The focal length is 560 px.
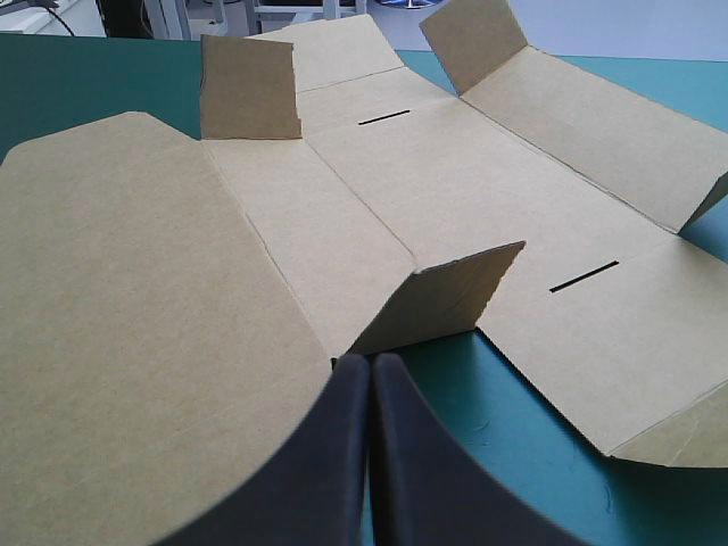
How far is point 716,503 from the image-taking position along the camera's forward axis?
0.870 ft

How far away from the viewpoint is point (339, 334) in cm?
35.2

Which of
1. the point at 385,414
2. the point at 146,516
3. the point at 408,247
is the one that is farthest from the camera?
the point at 408,247

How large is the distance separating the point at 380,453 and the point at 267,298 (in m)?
0.29

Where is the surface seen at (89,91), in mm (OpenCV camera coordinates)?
(-311, -177, 646)

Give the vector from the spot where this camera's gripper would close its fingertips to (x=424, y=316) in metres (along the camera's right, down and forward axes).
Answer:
(0.033, 0.006, 0.187)

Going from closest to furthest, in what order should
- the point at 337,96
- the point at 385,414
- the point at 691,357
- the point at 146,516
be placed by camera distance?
the point at 385,414
the point at 146,516
the point at 691,357
the point at 337,96

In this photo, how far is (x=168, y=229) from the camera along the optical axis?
1.445 feet

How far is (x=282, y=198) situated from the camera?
470 mm

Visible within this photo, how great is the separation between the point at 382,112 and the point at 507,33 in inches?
5.87

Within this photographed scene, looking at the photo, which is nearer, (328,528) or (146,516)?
(328,528)

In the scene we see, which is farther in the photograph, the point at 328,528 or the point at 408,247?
the point at 408,247

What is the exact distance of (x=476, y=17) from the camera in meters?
0.57

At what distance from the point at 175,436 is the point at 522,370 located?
0.20 meters

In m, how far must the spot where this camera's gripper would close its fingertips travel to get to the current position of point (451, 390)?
0.21

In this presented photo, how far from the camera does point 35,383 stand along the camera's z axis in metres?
0.33

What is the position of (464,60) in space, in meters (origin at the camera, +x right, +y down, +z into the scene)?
(0.107, -0.194, 0.589)

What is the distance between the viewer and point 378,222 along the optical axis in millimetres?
442

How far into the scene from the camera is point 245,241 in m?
0.43

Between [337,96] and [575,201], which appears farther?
[337,96]

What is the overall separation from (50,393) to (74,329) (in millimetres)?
49

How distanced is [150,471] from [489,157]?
374mm

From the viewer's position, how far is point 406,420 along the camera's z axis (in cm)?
9.0

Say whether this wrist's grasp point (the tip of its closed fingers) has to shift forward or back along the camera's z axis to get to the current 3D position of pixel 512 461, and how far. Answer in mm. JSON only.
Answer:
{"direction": "forward", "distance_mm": 161}

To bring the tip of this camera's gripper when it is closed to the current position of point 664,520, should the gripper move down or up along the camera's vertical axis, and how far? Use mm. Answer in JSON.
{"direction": "down", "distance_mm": 93}

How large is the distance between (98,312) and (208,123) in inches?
8.33

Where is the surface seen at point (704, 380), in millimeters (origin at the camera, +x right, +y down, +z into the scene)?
(192, 75, 318)
